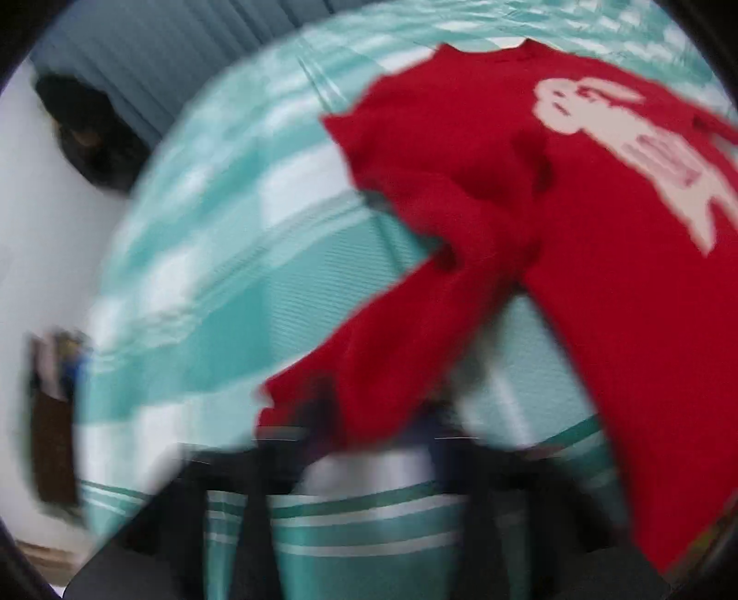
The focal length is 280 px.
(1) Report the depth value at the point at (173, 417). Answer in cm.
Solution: 15.9 cm
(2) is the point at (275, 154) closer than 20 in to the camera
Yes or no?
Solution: yes
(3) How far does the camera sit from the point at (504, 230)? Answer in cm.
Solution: 10.0 cm
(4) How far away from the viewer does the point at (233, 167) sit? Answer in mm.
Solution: 250 mm
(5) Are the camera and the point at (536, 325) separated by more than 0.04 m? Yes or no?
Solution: yes
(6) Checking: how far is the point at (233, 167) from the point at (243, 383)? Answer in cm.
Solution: 22.5 cm
